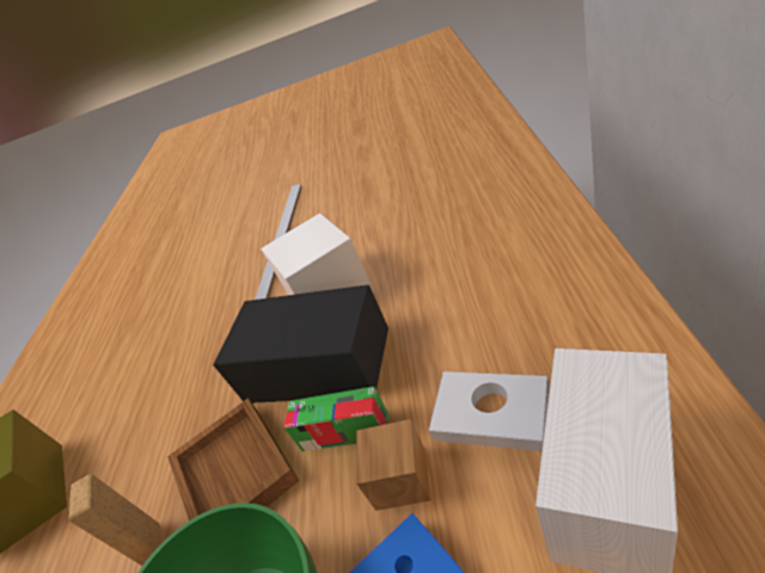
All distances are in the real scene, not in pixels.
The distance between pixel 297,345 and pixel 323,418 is 50 mm.
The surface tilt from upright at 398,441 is 90 deg.
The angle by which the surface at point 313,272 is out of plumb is 0 deg.
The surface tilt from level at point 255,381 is 90 deg.
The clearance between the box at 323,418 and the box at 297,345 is 13 mm.
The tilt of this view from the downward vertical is 51 deg.
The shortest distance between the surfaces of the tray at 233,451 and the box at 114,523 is 21 mm.
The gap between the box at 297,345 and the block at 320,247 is 5 mm.
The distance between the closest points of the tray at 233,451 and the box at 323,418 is 10 mm.
